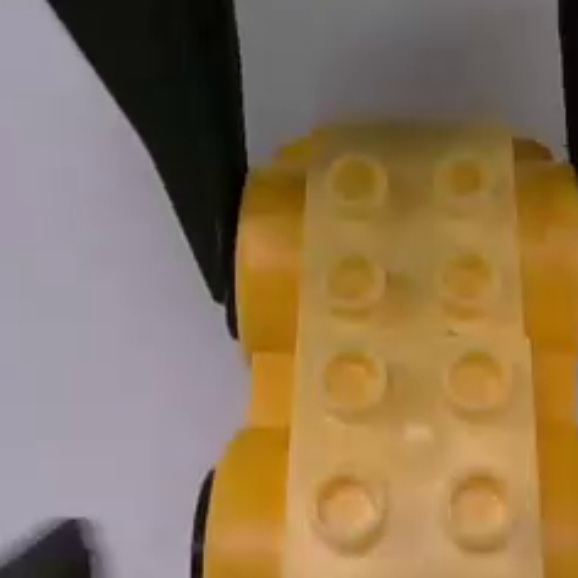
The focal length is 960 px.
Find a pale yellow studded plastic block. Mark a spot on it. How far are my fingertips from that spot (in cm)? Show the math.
Where the fingertips would meet: pixel (438, 569), depth: about 9.5 cm
Pale yellow studded plastic block: pixel (415, 537), depth: about 11.8 cm
Ahead = object depth - fingertip depth = 11.8 - 9.5 = 2.3 cm
Right of the fingertips: about -0.3 cm
Down from the fingertips: about 0.5 cm
Total distance = sqrt(ahead^2 + right^2 + down^2) = sqrt(2.3^2 + (-0.3)^2 + 0.5^2) = 2.4 cm
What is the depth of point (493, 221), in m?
0.140
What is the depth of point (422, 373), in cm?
12.8
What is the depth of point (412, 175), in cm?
14.3
